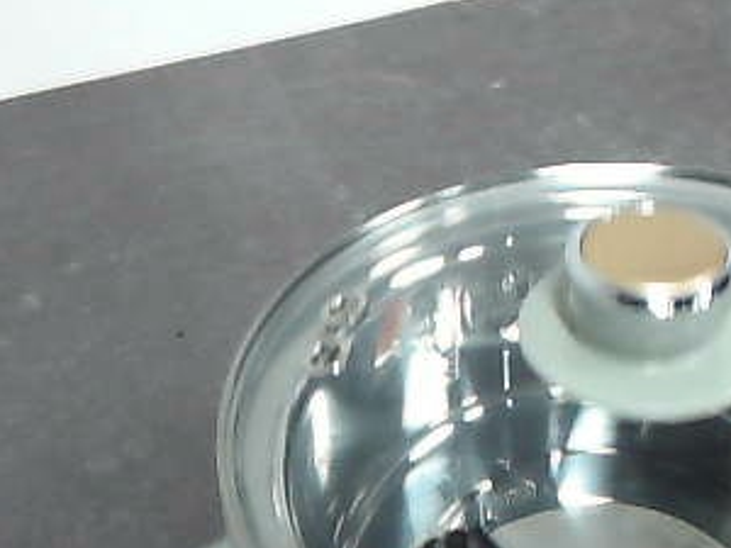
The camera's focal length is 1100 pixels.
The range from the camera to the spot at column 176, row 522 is 48 cm.
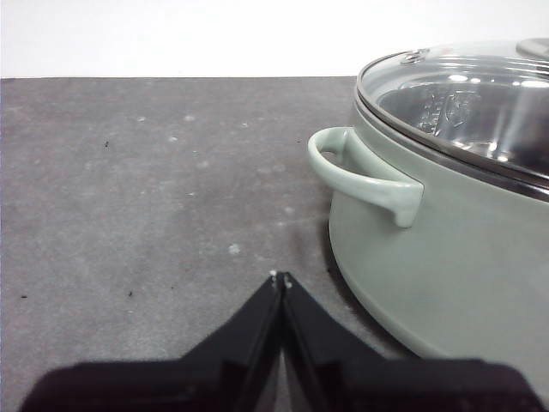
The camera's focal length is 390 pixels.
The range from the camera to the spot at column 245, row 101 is 63 cm.
